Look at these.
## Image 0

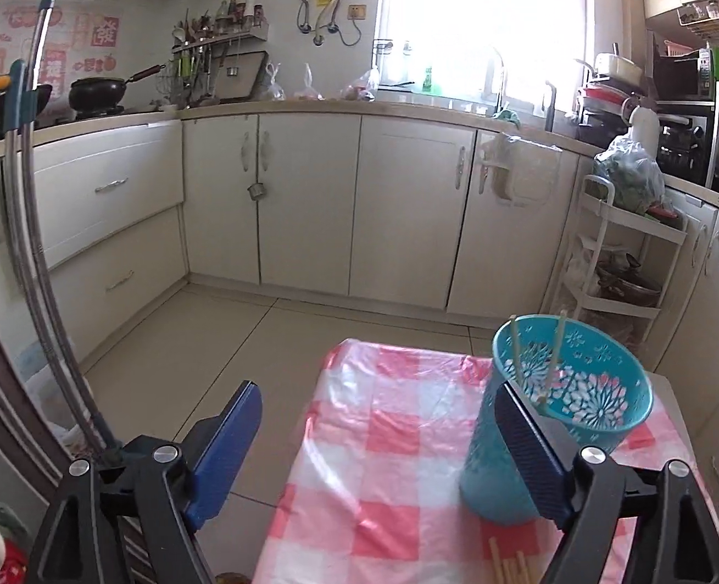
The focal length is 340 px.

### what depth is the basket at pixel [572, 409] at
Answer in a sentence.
From the look of it, the basket at pixel [572, 409] is 24.9 cm from the camera.

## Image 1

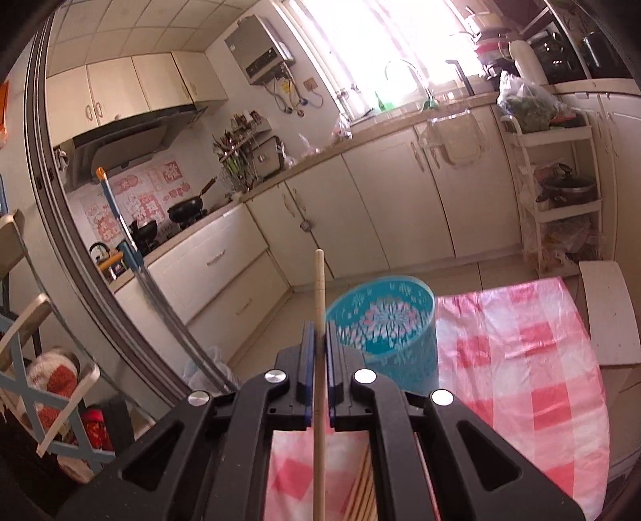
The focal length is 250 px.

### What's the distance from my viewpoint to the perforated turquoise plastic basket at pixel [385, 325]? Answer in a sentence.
The camera sees the perforated turquoise plastic basket at pixel [385, 325] at a depth of 32.0 cm.

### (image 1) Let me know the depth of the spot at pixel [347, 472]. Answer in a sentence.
The picture puts the spot at pixel [347, 472] at a depth of 23.3 cm.

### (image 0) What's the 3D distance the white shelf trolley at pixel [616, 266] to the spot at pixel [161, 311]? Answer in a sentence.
A straight line from the white shelf trolley at pixel [616, 266] to the spot at pixel [161, 311] would be 172.1 cm long.

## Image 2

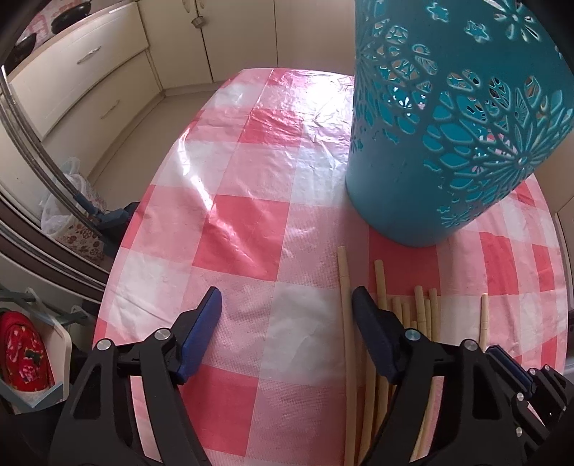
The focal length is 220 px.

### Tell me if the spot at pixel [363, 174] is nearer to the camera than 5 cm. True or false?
False

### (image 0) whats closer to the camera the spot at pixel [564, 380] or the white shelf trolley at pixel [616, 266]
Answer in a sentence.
Checking the spot at pixel [564, 380] against the white shelf trolley at pixel [616, 266], the one with less depth is the spot at pixel [564, 380].

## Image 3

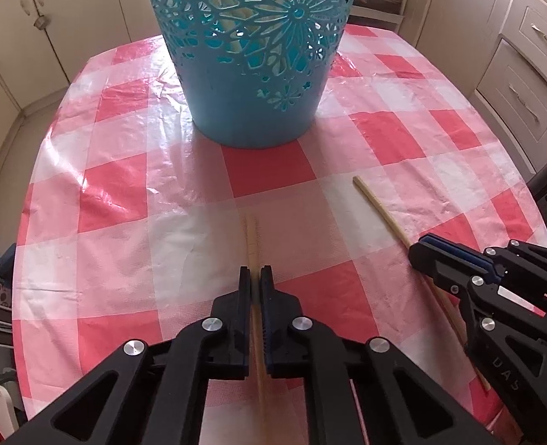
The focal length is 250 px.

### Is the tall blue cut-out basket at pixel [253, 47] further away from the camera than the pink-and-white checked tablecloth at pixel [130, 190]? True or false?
False

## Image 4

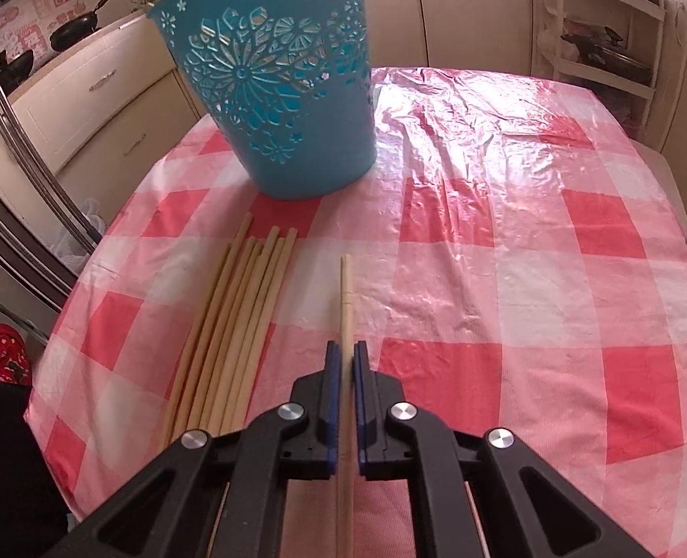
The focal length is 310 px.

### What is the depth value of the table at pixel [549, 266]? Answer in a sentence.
The camera sees the table at pixel [549, 266] at a depth of 13.9 cm.

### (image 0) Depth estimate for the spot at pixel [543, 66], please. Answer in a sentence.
Along the camera's viewing axis, the spot at pixel [543, 66] is 121.8 cm out.

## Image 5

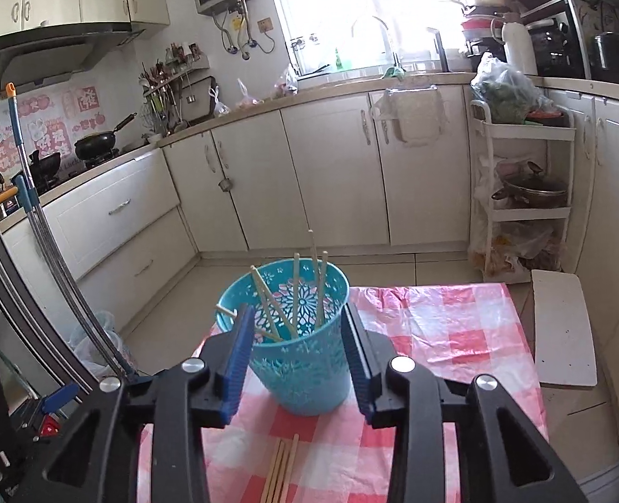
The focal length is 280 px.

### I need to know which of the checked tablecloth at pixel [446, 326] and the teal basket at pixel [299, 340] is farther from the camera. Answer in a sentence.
When the checked tablecloth at pixel [446, 326] and the teal basket at pixel [299, 340] are compared by camera distance, the farther is the checked tablecloth.

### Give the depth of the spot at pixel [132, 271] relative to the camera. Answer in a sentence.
In camera coordinates, the spot at pixel [132, 271] has a depth of 117.1 cm.

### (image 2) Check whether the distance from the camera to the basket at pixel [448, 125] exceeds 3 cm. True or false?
True

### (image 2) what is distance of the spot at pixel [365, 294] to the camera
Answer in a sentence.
In camera coordinates, the spot at pixel [365, 294] has a depth of 10.6 cm.

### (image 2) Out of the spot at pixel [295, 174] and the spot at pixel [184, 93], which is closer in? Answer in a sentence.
In the comparison between the spot at pixel [295, 174] and the spot at pixel [184, 93], the closer to the camera is the spot at pixel [295, 174].

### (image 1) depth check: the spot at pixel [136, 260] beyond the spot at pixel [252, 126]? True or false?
False

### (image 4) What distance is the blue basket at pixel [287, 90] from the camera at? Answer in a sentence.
The distance between the lens and the blue basket at pixel [287, 90] is 13.6 cm.

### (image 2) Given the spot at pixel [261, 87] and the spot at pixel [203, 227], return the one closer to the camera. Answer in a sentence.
Of the spot at pixel [261, 87] and the spot at pixel [203, 227], the shallower in depth is the spot at pixel [203, 227].

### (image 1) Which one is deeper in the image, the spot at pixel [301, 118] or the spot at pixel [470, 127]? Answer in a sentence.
Of the spot at pixel [470, 127] and the spot at pixel [301, 118], the one sitting further away is the spot at pixel [301, 118].

